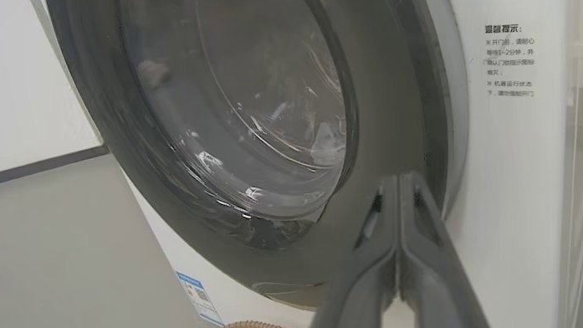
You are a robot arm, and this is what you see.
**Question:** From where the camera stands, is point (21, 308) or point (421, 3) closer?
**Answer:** point (421, 3)

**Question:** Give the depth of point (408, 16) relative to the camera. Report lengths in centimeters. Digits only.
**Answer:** 20.4

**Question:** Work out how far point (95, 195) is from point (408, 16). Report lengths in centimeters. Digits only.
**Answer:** 133.0

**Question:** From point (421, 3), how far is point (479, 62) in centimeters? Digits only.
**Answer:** 5.8

